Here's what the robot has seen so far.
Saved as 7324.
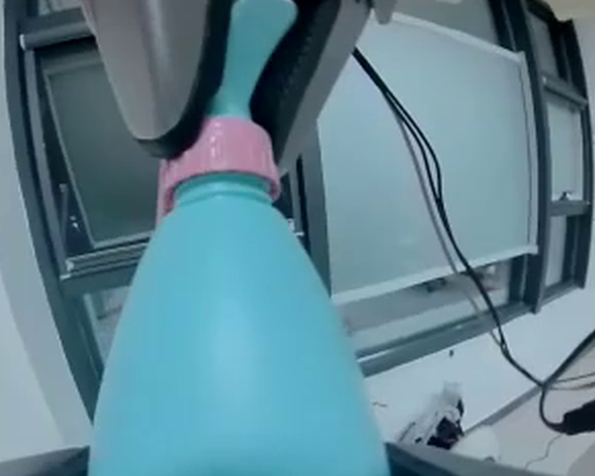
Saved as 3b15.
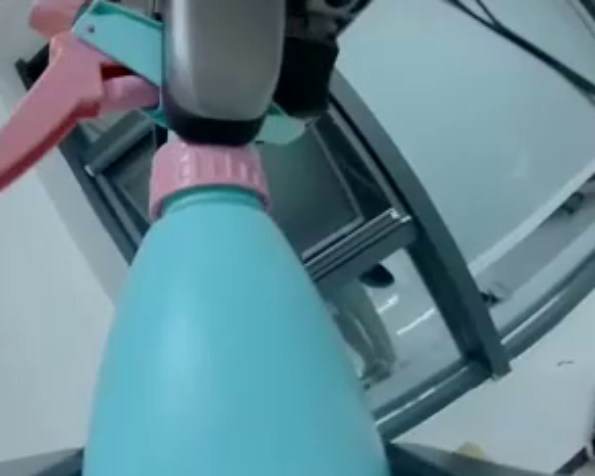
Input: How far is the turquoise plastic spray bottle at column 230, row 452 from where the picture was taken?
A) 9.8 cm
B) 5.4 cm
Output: B) 5.4 cm
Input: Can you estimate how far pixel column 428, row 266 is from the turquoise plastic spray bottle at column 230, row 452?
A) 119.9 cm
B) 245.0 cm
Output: A) 119.9 cm
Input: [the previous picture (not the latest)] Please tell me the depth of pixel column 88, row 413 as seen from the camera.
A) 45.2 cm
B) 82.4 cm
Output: B) 82.4 cm
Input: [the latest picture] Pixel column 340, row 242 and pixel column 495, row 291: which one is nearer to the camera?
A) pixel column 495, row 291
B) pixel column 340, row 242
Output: B) pixel column 340, row 242
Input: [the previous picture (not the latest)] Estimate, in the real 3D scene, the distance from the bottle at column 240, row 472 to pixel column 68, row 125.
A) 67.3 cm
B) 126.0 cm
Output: B) 126.0 cm
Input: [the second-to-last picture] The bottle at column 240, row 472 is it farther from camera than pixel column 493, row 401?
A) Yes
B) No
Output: B) No
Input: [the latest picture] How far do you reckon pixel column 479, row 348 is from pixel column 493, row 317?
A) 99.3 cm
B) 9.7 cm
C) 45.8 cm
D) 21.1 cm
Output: C) 45.8 cm
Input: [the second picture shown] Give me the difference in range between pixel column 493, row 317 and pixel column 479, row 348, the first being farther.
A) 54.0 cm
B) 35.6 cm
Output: B) 35.6 cm
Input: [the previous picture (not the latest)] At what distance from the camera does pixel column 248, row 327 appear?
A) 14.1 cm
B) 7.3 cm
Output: B) 7.3 cm
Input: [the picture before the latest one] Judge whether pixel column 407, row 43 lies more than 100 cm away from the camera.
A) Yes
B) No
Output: A) Yes
